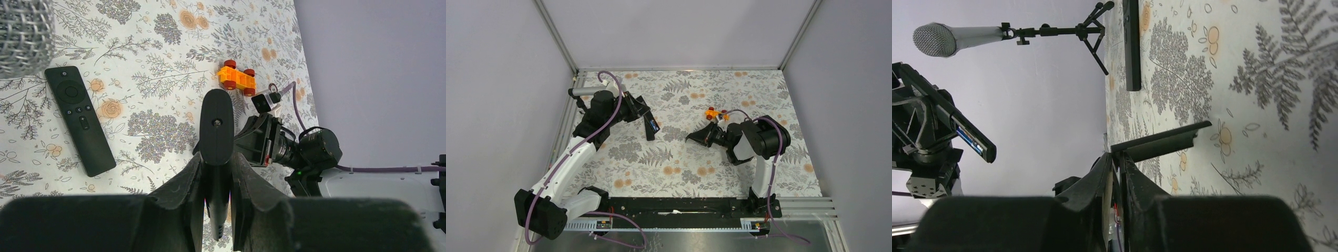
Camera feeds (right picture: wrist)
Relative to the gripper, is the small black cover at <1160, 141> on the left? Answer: no
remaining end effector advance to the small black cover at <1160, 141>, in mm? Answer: Approx. 10 mm.
